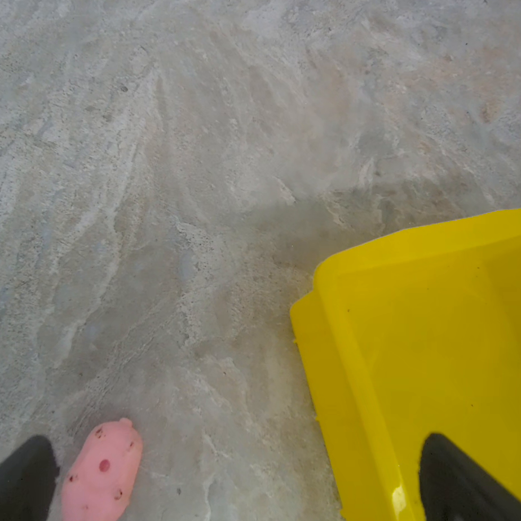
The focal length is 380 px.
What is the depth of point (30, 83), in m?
0.256
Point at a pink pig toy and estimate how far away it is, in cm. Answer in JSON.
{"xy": [97, 486], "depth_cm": 16.9}
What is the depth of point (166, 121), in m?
0.267
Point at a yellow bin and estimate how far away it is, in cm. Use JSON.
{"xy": [469, 331], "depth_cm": 25.9}
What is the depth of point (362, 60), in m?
0.324
